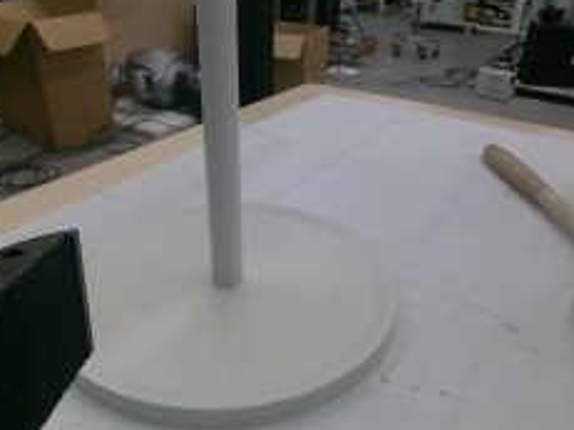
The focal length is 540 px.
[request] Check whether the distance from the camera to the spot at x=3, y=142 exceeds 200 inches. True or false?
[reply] false
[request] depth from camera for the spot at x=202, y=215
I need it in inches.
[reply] 16.1
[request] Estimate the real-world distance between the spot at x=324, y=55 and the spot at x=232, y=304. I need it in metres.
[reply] 2.639
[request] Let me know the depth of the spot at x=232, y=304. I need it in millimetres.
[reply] 313
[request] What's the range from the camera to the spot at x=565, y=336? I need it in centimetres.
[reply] 31.1
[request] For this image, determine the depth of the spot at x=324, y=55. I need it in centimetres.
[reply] 279.3
